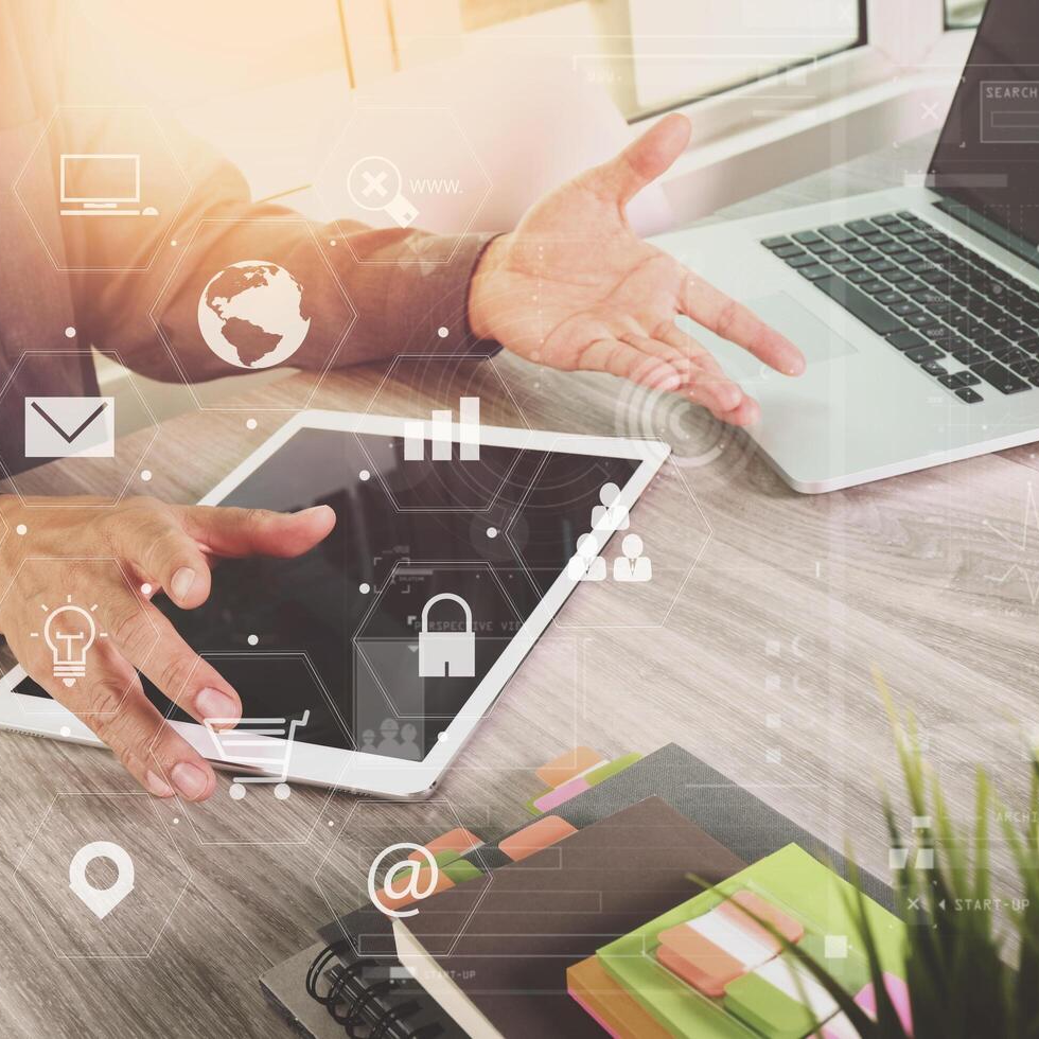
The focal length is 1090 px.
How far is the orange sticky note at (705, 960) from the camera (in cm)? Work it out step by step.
Edge pixels: (660, 933), (729, 983)
Real size: about 2.7 cm
Size in pixels = sqrt((729 - 660)^2 + (983 - 933)^2) = 85 px
Distance = focal length * real size / size in pixels = 1090 * 2.7 / 85 = 34.6 cm
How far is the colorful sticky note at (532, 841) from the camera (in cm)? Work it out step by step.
Edge pixels: (504, 854), (567, 821)
Real size: about 2.8 cm
Size in pixels = sqrt((567 - 504)^2 + (854 - 821)^2) = 71 px
Distance = focal length * real size / size in pixels = 1090 * 2.8 / 71 = 43.0 cm
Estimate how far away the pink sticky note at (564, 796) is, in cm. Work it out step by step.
Edge pixels: (534, 808), (585, 780)
Real size: about 2.5 cm
Size in pixels = sqrt((585 - 534)^2 + (808 - 780)^2) = 58 px
Distance = focal length * real size / size in pixels = 1090 * 2.5 / 58 = 47.0 cm
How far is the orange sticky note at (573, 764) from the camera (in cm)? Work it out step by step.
Edge pixels: (541, 781), (596, 750)
Real size: about 2.8 cm
Size in pixels = sqrt((596 - 541)^2 + (781 - 750)^2) = 63 px
Distance = focal length * real size / size in pixels = 1090 * 2.8 / 63 = 48.4 cm
